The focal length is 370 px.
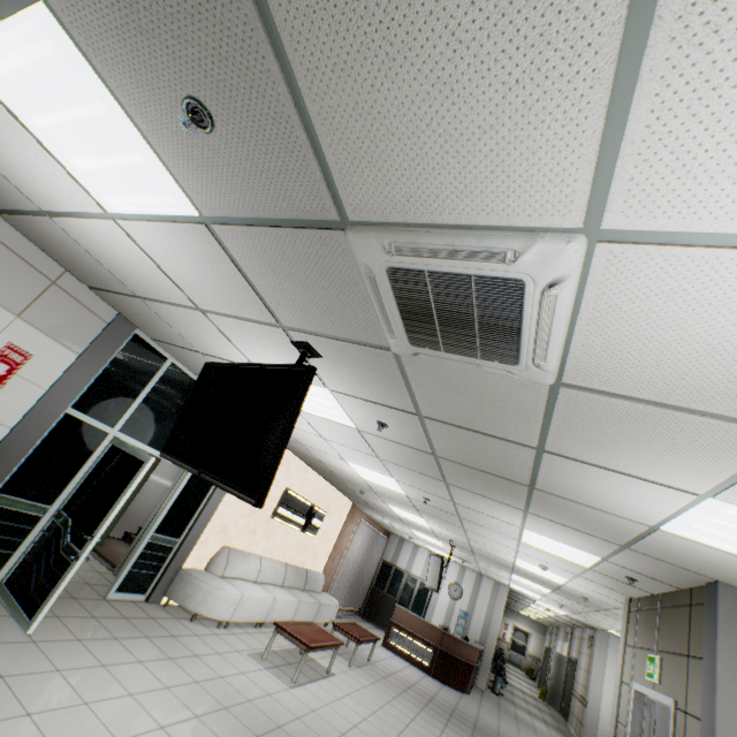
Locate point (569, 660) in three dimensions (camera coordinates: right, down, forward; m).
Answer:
(8.78, 12.76, 16.11)

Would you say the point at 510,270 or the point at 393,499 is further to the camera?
the point at 393,499

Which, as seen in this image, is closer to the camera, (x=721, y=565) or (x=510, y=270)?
(x=510, y=270)

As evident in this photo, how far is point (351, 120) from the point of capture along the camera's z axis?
1290mm

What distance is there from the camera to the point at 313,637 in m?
6.41

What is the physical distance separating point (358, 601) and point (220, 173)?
15858mm

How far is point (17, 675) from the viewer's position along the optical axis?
317 cm

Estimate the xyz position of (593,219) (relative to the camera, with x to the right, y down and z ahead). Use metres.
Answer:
(0.76, -0.50, 1.24)

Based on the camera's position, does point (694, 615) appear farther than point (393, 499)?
No

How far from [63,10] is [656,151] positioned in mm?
2137

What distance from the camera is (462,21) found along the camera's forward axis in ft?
3.11

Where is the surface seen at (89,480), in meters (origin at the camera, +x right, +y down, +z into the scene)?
(-3.59, 1.44, 4.74)

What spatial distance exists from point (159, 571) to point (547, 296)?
285 inches

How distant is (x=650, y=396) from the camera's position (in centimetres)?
183

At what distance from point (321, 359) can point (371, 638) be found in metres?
8.41

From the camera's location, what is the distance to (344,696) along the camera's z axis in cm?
620

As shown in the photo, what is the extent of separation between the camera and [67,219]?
9.80 ft

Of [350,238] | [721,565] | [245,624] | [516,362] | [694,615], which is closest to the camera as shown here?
[350,238]

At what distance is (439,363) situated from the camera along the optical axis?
241 cm

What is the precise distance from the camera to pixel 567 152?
1.09 m

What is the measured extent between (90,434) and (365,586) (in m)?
12.9

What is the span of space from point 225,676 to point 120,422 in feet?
12.0

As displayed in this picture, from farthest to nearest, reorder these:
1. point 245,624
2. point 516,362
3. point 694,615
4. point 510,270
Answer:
point 245,624
point 694,615
point 516,362
point 510,270
